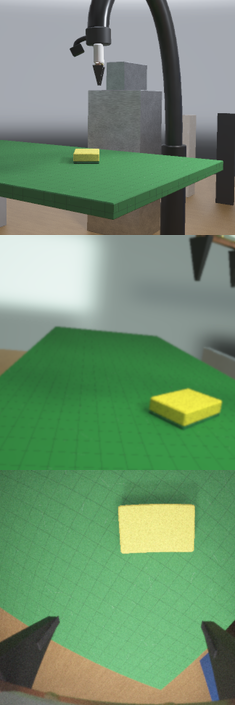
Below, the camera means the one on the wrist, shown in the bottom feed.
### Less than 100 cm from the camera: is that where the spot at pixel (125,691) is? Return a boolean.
False

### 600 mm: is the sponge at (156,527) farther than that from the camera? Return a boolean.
False

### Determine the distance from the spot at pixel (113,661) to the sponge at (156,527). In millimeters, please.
307 mm

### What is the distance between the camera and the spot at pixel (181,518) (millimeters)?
248 mm

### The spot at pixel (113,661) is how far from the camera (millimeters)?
411 mm

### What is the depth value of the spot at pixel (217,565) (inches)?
11.6 in

